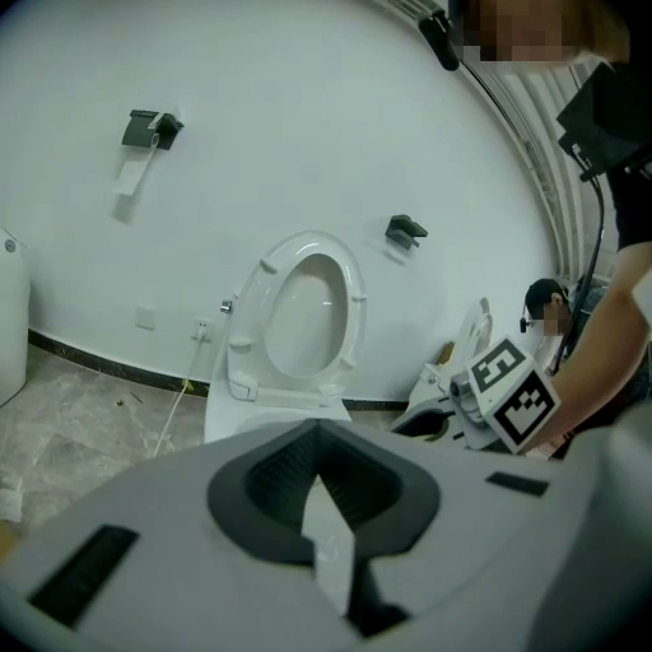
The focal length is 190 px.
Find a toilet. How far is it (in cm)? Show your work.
Position in the image: (276, 382)
Endpoints: (225, 329), (357, 354)
Size in pixels = √((357 - 225)² + (354 - 329)²) = 134 px
Physical size ≈ 35.0 cm
Distance = focal length · physical size / size in pixels = 190 · 35.0 / 134 = 49.6 cm
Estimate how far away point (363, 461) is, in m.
0.070
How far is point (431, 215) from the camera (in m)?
0.875
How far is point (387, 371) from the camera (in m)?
1.169
